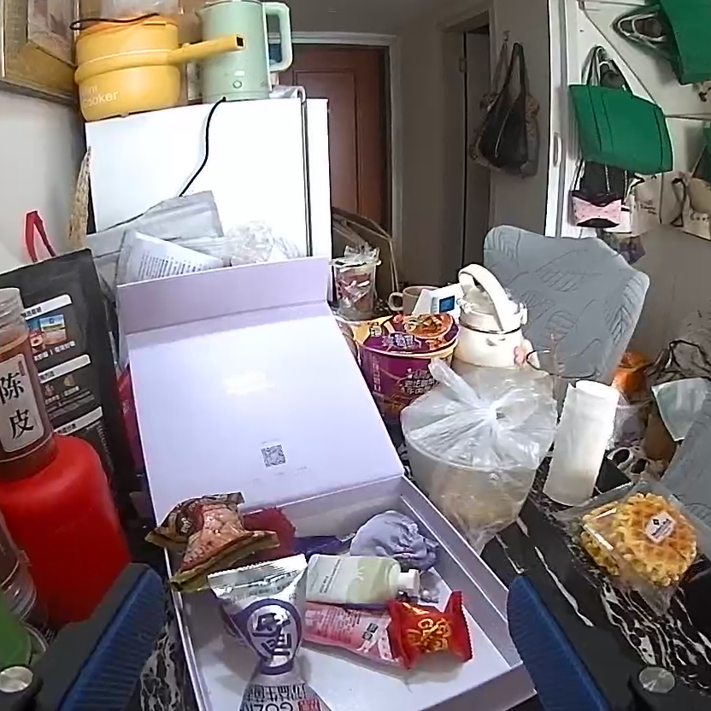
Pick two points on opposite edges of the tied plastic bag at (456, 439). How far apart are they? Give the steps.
Physical size ≈ 13.6 cm
Opposite edges: (402, 414), (534, 476)
Apparent size = sqrt((534 - 402)^2 + (476 - 414)^2) = 146 px
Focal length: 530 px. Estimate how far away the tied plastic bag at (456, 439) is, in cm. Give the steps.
Distance = focal length * physical size / apparent size = 530 * 13.6 / 146 = 49.4 cm
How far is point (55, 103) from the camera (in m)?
0.860
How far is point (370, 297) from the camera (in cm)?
94.1
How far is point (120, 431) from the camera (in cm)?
46.1
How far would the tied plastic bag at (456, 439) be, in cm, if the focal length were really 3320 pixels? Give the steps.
Distance = focal length * physical size / apparent size = 3320 * 13.6 / 146 = 309.3 cm
